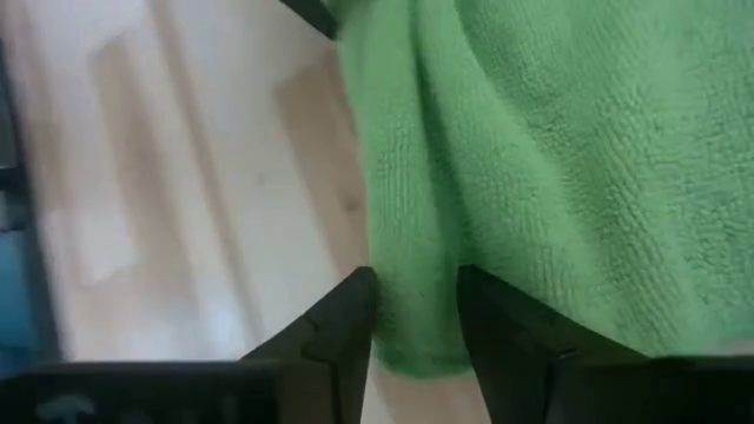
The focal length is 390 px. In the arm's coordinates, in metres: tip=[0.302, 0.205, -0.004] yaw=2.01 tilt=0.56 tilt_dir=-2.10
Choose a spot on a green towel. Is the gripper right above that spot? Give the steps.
Green towel: pixel (554, 111)
Going straight down, the gripper lands at: (413, 279)
Error right in the image ≈ 0.040 m
Error up in the image ≈ 0.047 m
Image right, in the arm's axes = (cos(yaw), sin(yaw)) = (cos(2.01), sin(2.01)) = (-0.425, 0.905)
Image up, in the arm's axes = (-sin(yaw), cos(yaw)) = (-0.905, -0.425)
Move = error right · image right + error up · image up = 0.040 · (-0.425, 0.905) + 0.047 · (-0.905, -0.425) = (-0.060, 0.016) m
New position = tip + move = (0.302, 0.205) + (-0.060, 0.016) = (0.242, 0.221) m
Distance to move = √((-0.060)² + 0.016²) = 0.062 m
Lined up (within 0.02 m)? 0.062 ≥ 0.02, so no
